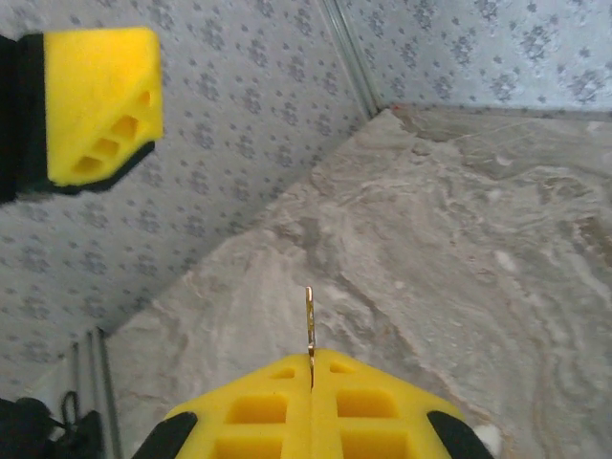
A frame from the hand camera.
Q1. Depth reading at pixel x=412, y=335?
(A) 31 inches (B) 129 inches (C) 63 inches (D) 15 inches
A1. D

Q2. Depth ordering question: pixel x=59, y=42 in front of pixel x=171, y=92 relative to the camera?
(A) Yes (B) No
A2. A

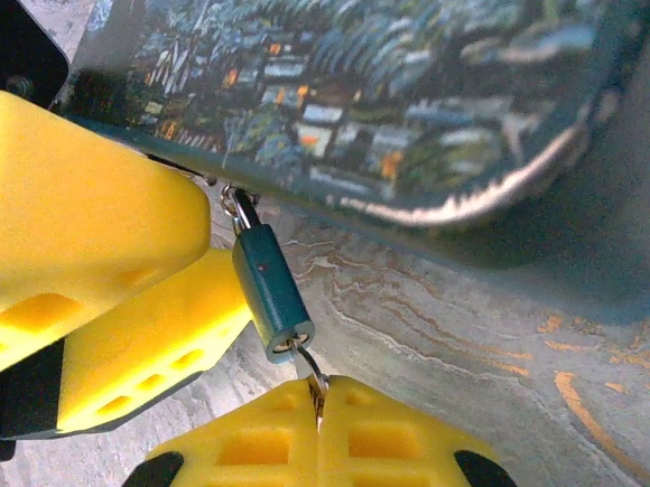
Q3. Depth reading at pixel x=84, y=65?
(A) 11 inches (B) 5 inches
A3. B

Q4. Depth ordering question: pixel x=473, y=280 in front of pixel x=321, y=376 relative to the camera?
(A) Yes (B) No
A4. B

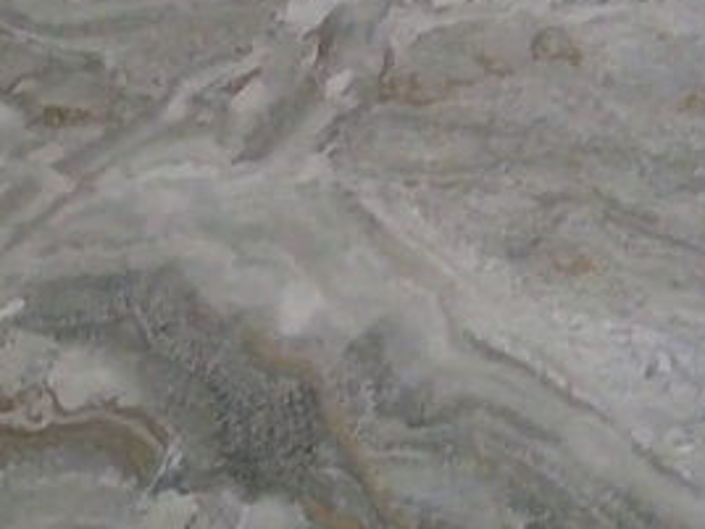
Q5. Depth reading at pixel x=203, y=159?
(A) 11 inches (B) 6 inches
A5. A

Q6. Depth ordering question: pixel x=451, y=261 in front of pixel x=324, y=67 relative to the camera?
(A) No (B) Yes
A6. B

